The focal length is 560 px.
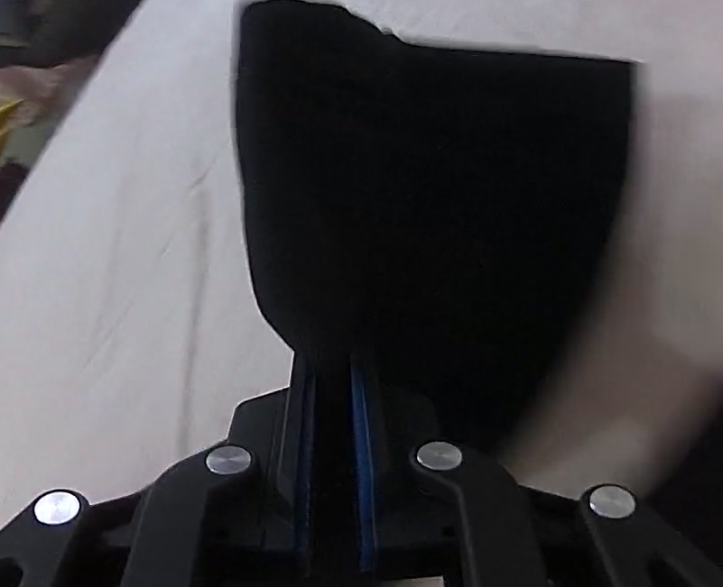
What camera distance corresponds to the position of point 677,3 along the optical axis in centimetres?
17.5

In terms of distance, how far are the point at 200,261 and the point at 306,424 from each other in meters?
0.281

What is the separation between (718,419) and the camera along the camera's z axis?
131mm

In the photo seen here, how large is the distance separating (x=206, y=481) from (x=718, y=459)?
0.131 meters

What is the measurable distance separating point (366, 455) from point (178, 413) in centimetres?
25.6

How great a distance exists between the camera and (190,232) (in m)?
0.380

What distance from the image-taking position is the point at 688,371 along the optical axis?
0.143 metres

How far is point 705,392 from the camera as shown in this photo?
5.37 inches

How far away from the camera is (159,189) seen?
447mm

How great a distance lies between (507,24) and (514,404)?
176 millimetres

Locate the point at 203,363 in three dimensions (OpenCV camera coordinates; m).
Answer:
(-0.089, 0.042, 0.311)

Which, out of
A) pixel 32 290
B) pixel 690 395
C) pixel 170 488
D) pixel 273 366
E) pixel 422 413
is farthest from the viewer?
pixel 32 290

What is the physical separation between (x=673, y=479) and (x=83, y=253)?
1.779 ft

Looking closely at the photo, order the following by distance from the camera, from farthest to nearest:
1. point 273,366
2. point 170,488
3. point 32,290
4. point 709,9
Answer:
point 32,290, point 273,366, point 709,9, point 170,488

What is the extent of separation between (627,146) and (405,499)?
13.7 cm

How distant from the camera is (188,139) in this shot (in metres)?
0.446

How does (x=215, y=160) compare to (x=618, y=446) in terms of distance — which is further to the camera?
(x=215, y=160)

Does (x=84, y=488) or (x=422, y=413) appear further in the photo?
(x=84, y=488)

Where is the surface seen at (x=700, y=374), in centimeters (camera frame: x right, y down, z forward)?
(9.7, 2.6, 13.9)

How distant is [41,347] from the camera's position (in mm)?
517

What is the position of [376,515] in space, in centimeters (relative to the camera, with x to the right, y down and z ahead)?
(0.2, 3.0, 7.3)

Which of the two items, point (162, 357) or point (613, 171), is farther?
point (162, 357)

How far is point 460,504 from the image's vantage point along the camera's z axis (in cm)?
7.1
